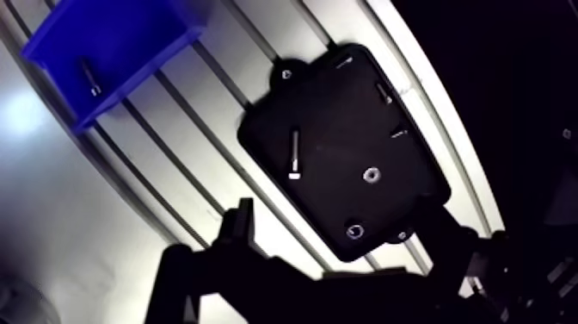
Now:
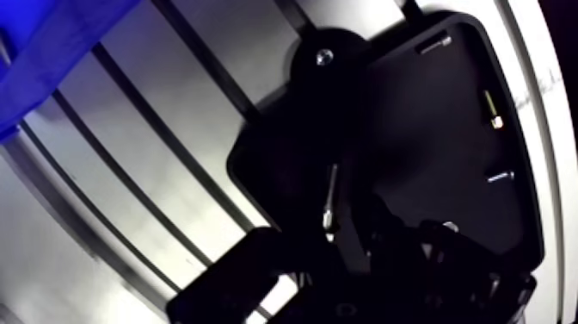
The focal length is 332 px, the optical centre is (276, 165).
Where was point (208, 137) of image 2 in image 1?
[225, 123]
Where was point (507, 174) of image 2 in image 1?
[403, 132]
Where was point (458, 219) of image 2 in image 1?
[377, 164]
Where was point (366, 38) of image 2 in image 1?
[308, 63]
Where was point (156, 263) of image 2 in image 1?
[185, 217]
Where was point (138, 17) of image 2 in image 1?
[184, 55]
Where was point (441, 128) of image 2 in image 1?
[355, 108]
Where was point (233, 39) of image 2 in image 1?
[238, 67]
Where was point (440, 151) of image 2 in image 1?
[357, 121]
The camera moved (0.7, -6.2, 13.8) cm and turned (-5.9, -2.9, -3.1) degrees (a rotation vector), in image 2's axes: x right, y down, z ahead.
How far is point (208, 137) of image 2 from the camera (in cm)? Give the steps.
Same point in image 1: (225, 123)
Lens distortion: small
Corrected for the turn = (225, 123) rotated by (5.9, 2.9, 3.1) degrees = (245, 86)
Shift in y = 86 − 137 = -51 px
Pixels from centre = 86 − 165 = -79 px
Depth = (focal length × move down − pixels from centre × move ahead) ÷ shift = (332 × (-6.2) − (-79) × 13.8) ÷ (-51) = (-2058.4 − (-1090.2)) ÷ (-51) = -968.2 ÷ (-51) = 19.0 cm
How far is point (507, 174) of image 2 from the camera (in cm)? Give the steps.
Same point in image 1: (403, 132)
Lens distortion: too large to triangulate
Depth ≈ 16.1 cm
